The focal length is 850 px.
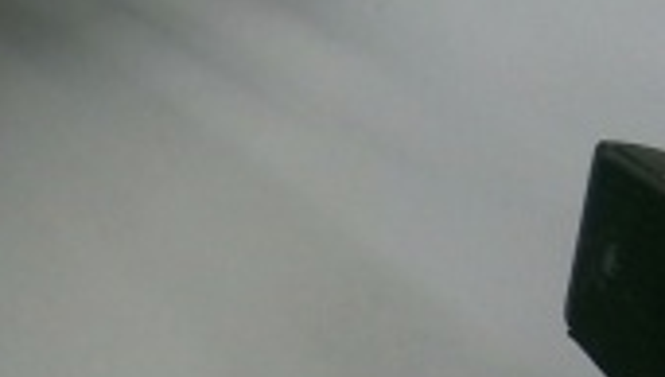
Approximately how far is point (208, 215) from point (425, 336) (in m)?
0.066

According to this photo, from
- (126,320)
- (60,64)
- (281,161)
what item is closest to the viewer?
(126,320)

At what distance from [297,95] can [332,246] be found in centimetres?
5.3

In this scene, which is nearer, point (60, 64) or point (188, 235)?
point (188, 235)

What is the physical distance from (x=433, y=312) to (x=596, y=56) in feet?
0.290

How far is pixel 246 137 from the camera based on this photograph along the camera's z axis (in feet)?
0.782

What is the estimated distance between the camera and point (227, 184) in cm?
23.0

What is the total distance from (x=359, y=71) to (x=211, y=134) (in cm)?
4.6

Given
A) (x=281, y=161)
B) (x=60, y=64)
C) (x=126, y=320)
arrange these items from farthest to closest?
(x=60, y=64)
(x=281, y=161)
(x=126, y=320)

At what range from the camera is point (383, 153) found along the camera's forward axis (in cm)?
23.0

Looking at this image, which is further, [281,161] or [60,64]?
[60,64]

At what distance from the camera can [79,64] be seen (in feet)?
0.869

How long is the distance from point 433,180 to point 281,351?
6.0 cm

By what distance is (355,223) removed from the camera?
0.714ft

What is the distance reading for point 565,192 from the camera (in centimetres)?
21.6

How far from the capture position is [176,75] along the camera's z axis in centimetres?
25.6

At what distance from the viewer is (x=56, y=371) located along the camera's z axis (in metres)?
0.202

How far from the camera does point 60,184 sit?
0.777ft

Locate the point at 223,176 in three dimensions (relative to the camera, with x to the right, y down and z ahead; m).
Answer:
(-0.030, -0.003, 0.231)

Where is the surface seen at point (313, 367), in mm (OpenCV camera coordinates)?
(-5, 41, 196)

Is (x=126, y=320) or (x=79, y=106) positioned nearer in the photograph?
(x=126, y=320)

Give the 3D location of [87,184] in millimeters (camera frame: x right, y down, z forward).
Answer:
(-71, -1, 236)

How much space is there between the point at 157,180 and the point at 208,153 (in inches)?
0.64
